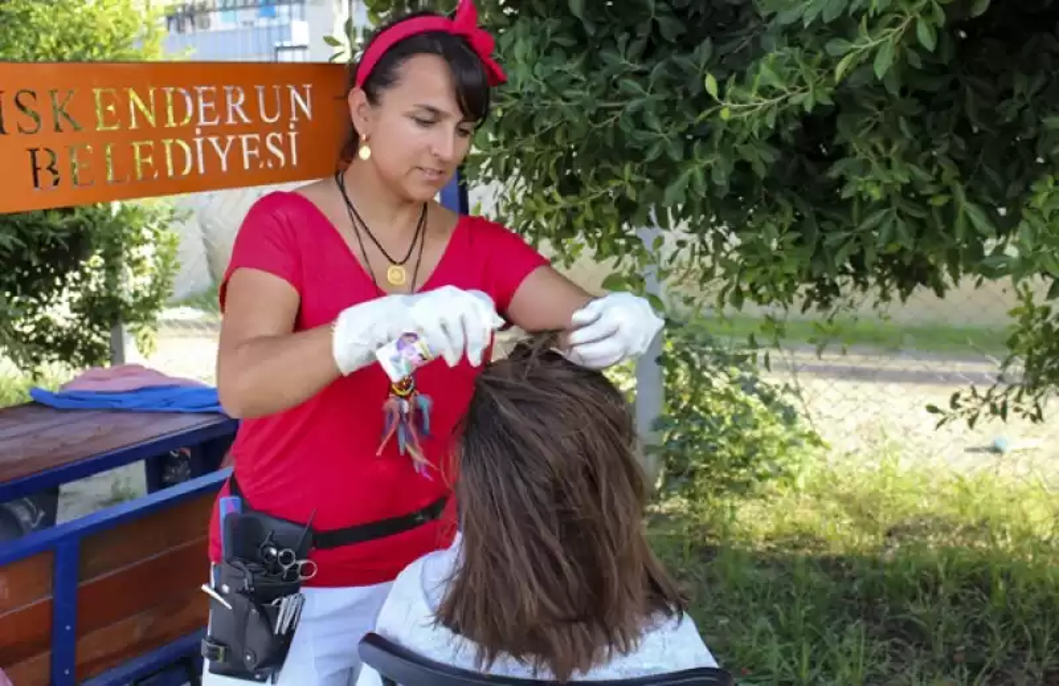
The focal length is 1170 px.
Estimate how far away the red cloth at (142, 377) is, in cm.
318.8
